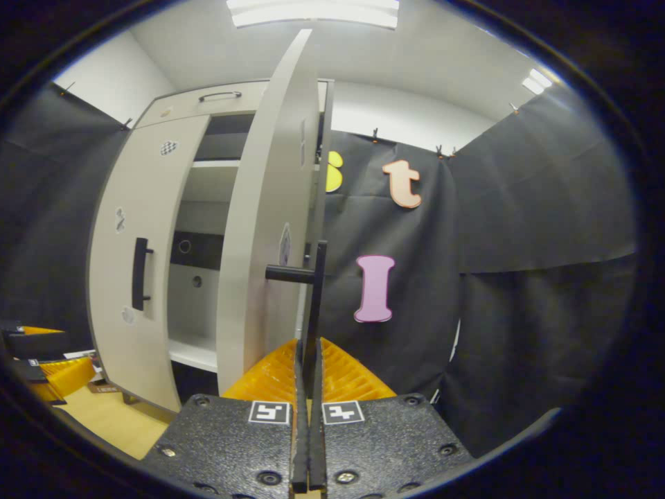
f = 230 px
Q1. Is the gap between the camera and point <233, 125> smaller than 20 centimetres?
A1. no

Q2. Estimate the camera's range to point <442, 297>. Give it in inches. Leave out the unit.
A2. 35

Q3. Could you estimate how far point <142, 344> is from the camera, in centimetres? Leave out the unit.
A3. 29

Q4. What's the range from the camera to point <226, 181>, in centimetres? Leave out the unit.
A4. 44

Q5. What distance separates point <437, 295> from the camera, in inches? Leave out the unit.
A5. 36

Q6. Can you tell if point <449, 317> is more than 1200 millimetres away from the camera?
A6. no

